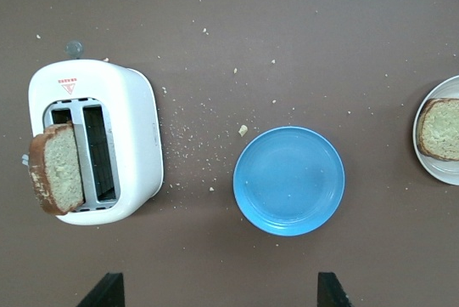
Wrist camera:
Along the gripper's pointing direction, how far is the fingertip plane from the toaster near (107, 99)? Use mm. 269 mm.
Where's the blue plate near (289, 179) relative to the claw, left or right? Right.
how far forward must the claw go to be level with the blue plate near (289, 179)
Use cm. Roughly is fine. 44 cm.
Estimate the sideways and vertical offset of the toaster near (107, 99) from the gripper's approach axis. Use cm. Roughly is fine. 17 cm left / 11 cm up.
